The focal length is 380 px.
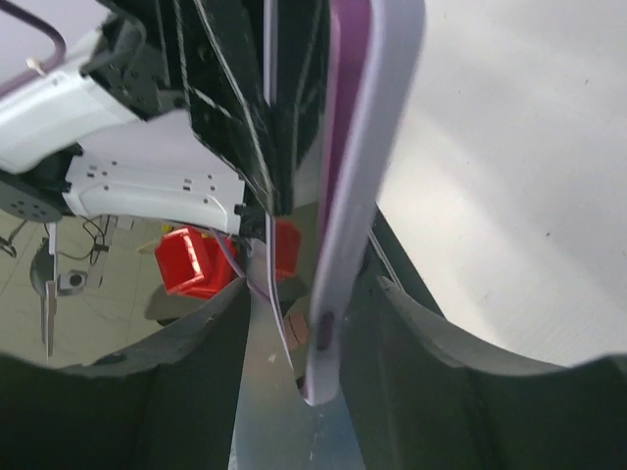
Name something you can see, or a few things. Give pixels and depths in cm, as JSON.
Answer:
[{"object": "phone case", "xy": [370, 136], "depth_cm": 8.1}, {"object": "red bin", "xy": [196, 264], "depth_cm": 81.9}]

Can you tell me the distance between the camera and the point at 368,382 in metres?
0.406

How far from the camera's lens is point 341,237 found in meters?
0.098

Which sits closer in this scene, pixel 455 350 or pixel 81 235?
pixel 455 350

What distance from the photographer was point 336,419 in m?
0.437

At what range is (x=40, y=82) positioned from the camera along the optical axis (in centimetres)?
29.6

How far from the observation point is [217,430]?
0.320 ft

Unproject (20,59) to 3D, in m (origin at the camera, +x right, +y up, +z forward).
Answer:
(-0.404, 0.248, 0.519)

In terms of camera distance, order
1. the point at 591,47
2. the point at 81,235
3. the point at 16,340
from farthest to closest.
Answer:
the point at 16,340, the point at 81,235, the point at 591,47

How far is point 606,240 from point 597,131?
0.081 metres

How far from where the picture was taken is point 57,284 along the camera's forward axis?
2.452 feet

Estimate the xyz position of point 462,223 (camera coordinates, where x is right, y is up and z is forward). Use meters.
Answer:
(0.138, 0.015, 0.354)

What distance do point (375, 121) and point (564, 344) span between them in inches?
9.87

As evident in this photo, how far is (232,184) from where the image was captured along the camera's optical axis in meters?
0.459

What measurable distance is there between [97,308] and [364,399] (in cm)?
293.2

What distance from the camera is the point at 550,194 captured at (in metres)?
0.287

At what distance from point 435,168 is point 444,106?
0.074 metres

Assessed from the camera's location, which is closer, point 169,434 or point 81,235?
point 169,434
